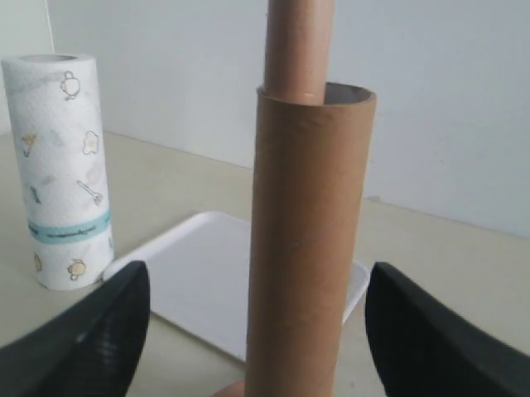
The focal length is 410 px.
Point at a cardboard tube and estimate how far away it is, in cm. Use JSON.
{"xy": [311, 148], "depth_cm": 15.6}
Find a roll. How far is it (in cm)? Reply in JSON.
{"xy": [52, 90], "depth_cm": 37.4}
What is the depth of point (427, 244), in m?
0.544
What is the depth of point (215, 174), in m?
0.751
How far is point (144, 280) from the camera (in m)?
0.113
